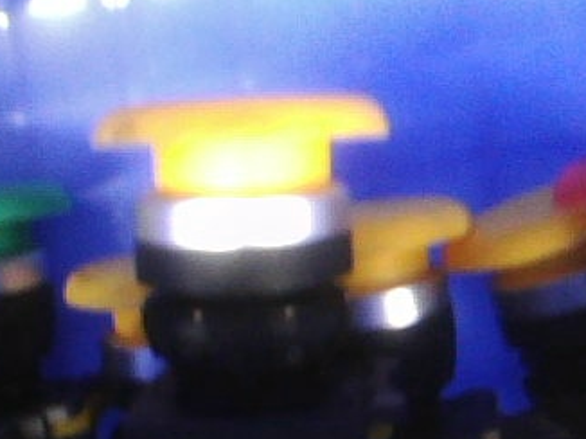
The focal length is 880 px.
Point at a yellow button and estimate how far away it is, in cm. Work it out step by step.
Location: (236, 146)
Edges: (239, 100), (245, 195)
Span in the image = √((245 − 239)² + (195 − 100)²) = 95 px
Real span ≈ 1.1 cm
Distance = focal length × real span ÷ span in the image = 880 × 1.1 ÷ 95 = 10.2 cm
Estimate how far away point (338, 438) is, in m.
0.11
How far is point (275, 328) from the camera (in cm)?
10.9
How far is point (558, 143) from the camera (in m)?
0.16
